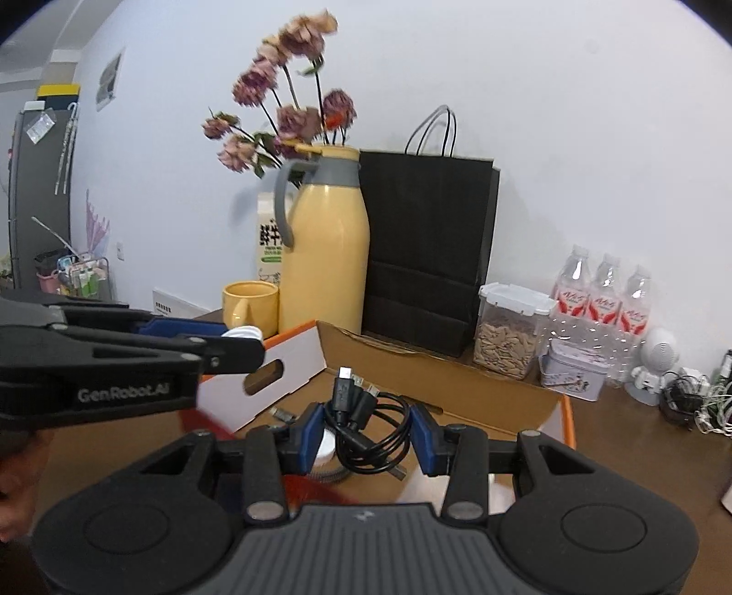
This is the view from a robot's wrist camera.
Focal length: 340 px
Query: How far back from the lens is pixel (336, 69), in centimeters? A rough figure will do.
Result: 61
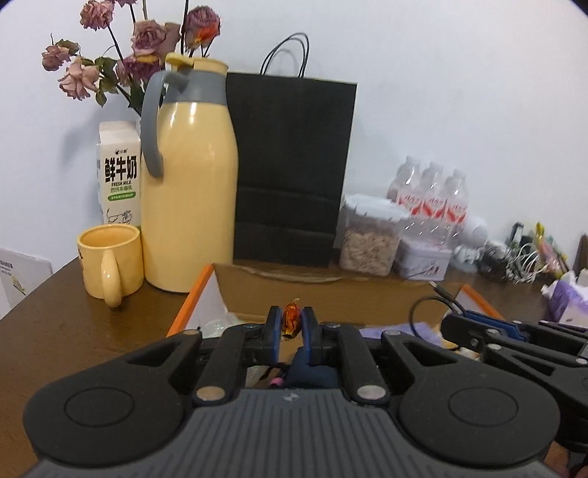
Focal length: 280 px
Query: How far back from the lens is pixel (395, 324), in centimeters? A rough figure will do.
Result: 33
